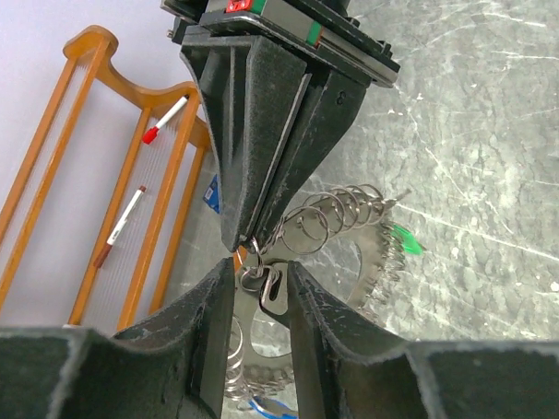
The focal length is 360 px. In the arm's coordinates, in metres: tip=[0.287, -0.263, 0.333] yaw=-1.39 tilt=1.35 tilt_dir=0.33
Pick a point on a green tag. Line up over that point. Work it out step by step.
Green tag: at (415, 248)
Spot straight below the gripper: (440, 345)
Error right in the picture: about -0.005 m
Error up in the picture: about 0.109 m
Picture right, in the arm's axes = (cos(yaw), sin(yaw)) = (cos(-1.39), sin(-1.39)) = (0.180, -0.984)
Picture up, in the arm's axes = (-sin(yaw), cos(yaw)) = (0.984, 0.180)
Move = error right * picture right + error up * picture up = -0.005 * (0.180, -0.984) + 0.109 * (0.984, 0.180) = (0.106, 0.025) m
Goal = tip + move = (0.287, -0.263) + (0.106, 0.025) = (0.393, -0.238) m
Distance to move = sqrt(0.106^2 + 0.025^2) = 0.109 m
Lined up before the move (within 0.02 m)? 0.109 >= 0.02, so no
